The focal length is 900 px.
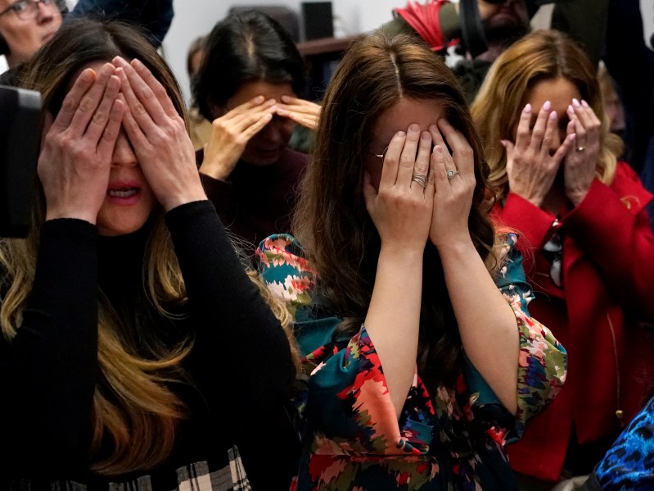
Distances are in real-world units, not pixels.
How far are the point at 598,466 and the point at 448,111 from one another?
52 cm

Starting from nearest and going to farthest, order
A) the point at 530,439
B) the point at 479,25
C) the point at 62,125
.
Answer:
the point at 62,125 → the point at 530,439 → the point at 479,25

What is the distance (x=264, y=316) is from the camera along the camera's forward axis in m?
1.10

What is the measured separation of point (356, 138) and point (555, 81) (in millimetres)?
664

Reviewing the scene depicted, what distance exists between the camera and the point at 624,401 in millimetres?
1702

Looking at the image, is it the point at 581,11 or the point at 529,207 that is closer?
the point at 529,207

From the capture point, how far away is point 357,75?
127 cm

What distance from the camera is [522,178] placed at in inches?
67.0

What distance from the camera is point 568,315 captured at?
1674mm

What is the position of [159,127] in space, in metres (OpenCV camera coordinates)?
(-0.21, -0.15, 1.14)

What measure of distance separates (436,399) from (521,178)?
63 centimetres

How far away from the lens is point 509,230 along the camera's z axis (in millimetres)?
1432

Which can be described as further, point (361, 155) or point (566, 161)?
point (566, 161)

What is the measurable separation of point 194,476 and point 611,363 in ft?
2.95

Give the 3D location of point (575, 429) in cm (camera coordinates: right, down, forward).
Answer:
(46, 34, 166)

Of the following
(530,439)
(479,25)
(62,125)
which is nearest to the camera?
(62,125)

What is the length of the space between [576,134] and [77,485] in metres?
1.11

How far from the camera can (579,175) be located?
1735 mm

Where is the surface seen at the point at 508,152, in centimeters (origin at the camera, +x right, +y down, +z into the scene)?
(35, -18, 175)

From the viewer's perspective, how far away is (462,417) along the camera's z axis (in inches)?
47.8

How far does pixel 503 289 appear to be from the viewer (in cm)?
132

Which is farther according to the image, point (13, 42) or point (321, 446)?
point (13, 42)

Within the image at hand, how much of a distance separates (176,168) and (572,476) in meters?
0.99
